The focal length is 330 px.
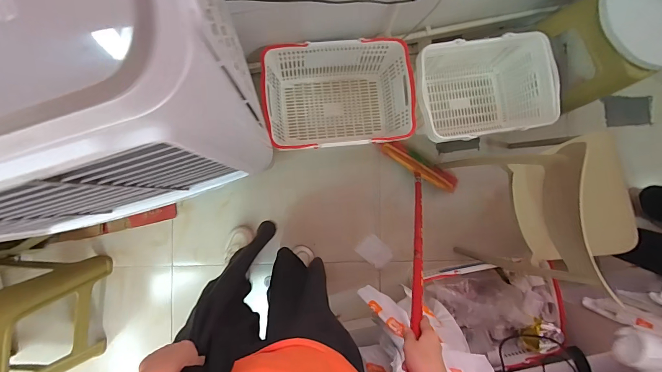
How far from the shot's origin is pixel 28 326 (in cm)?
113.3

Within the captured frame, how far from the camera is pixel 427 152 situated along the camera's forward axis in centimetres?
127.3

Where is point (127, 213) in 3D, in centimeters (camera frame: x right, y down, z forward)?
(-46.2, 6.3, 75.3)

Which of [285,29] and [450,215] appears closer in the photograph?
[285,29]

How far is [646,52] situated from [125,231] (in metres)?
1.68

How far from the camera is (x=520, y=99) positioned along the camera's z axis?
1157mm

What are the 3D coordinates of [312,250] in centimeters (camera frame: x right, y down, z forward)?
(-6.8, 24.0, 123.9)

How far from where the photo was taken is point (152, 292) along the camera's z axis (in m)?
1.25

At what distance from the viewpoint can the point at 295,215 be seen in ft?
4.06

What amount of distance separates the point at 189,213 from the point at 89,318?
45.6 centimetres

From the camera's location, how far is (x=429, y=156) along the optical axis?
127.2cm

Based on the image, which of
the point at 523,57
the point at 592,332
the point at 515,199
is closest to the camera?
the point at 515,199

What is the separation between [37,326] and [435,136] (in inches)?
58.68

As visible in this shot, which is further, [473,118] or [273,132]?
[473,118]

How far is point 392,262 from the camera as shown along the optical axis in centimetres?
121.5

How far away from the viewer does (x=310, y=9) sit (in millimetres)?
937

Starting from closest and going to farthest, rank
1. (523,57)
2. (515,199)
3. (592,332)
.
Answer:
(515,199), (592,332), (523,57)

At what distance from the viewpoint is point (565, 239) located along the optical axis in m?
0.73

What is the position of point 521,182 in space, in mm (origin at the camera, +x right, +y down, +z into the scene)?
(490, -8, 854)

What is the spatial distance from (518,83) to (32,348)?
1927mm

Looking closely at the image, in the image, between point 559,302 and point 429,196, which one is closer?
point 559,302

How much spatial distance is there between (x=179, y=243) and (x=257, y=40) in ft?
2.43

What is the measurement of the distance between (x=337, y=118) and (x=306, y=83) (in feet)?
0.56
